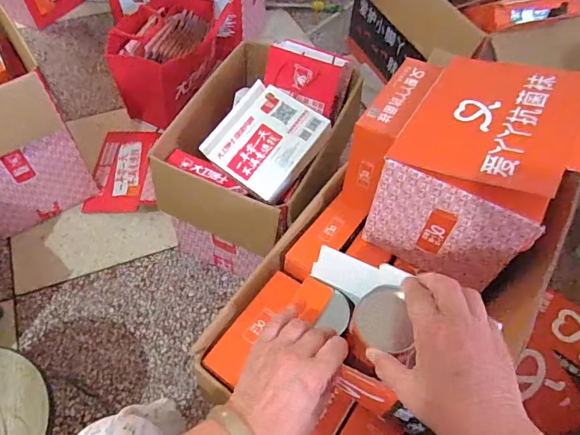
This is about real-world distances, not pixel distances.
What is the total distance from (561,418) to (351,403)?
0.631 m

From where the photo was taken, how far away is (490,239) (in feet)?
1.997

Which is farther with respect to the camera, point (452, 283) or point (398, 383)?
point (452, 283)

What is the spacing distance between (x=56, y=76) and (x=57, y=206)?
65.0 cm

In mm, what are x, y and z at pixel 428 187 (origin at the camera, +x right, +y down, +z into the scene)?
(184, -40, 601)

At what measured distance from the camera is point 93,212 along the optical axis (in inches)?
48.94

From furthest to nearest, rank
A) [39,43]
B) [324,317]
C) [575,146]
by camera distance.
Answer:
[39,43], [575,146], [324,317]

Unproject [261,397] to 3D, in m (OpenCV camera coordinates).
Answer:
(-0.025, 0.157, 0.380)

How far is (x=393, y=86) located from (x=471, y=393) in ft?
1.681

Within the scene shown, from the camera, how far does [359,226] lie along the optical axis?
0.775 meters

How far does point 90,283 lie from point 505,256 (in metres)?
0.975

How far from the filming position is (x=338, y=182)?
816 millimetres

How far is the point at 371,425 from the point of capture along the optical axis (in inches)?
23.30

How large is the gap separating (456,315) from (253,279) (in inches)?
14.90

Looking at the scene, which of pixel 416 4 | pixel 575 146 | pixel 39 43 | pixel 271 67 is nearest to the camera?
pixel 575 146

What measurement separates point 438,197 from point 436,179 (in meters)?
0.031

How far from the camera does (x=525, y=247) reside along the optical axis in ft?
1.913

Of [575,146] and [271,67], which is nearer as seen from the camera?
[575,146]

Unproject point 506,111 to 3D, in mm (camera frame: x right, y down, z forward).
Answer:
(297, -146, 629)

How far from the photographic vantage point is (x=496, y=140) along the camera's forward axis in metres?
0.596

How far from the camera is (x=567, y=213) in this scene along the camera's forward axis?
59.1 centimetres

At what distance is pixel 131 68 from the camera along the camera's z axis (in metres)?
1.332

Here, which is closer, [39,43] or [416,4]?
[416,4]
